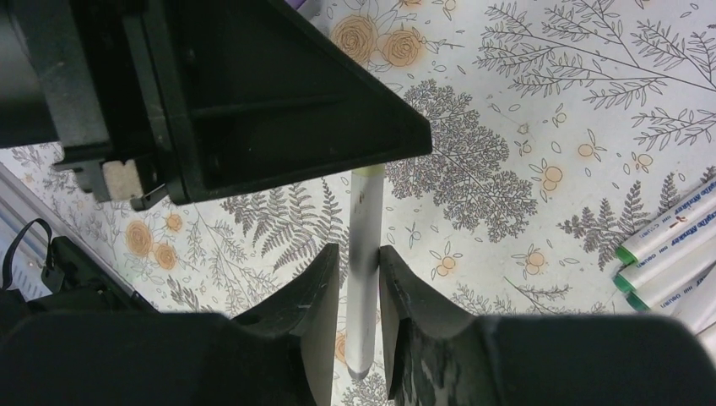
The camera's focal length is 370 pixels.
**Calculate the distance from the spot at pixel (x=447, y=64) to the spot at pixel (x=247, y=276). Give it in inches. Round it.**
10 in

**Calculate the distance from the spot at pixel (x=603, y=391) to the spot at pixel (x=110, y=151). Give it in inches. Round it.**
4 in

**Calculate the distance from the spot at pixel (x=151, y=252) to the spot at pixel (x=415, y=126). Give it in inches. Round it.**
14 in

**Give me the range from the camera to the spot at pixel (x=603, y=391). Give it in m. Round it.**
0.03 m

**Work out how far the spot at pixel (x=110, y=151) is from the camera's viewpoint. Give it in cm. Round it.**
8 cm

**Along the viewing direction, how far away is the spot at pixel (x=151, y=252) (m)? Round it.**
0.38 m

